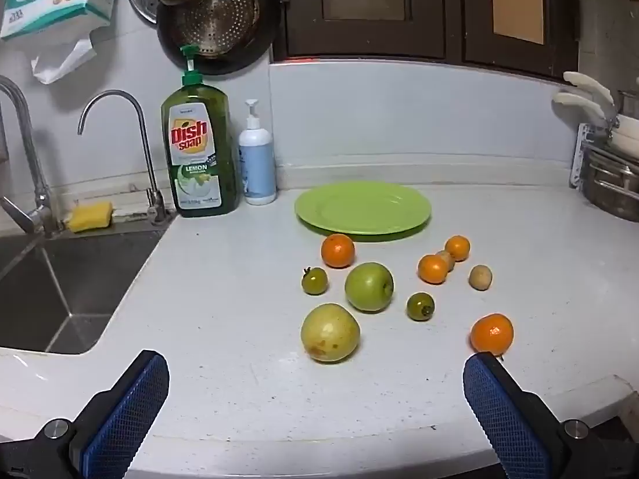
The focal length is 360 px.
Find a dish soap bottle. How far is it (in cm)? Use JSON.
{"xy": [196, 113], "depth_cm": 50.7}
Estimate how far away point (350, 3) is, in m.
0.60
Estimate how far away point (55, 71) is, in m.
0.48
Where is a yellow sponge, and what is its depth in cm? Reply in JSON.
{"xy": [89, 215], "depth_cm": 61.3}
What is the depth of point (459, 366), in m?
0.29
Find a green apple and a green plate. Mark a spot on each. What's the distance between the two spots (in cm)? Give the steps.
Green apple: at (370, 283), depth: about 34.1 cm
Green plate: at (356, 207), depth: about 59.0 cm
Gap across the image: about 10.6 cm
Depth gap = 59.0 - 34.1 = 24.9 cm
Distance = sqrt(gap across the image^2 + depth gap^2) = sqrt(10.6^2 + 24.9^2) = 27.1 cm
